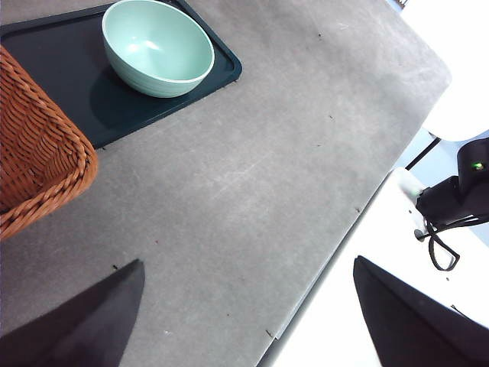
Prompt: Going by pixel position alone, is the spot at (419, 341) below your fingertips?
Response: yes

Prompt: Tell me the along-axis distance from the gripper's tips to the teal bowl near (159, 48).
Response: 36.5 centimetres

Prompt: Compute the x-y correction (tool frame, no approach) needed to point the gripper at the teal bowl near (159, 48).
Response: 11.5 centimetres to the left, 7.7 centimetres up

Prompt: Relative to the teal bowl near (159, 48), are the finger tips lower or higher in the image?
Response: lower

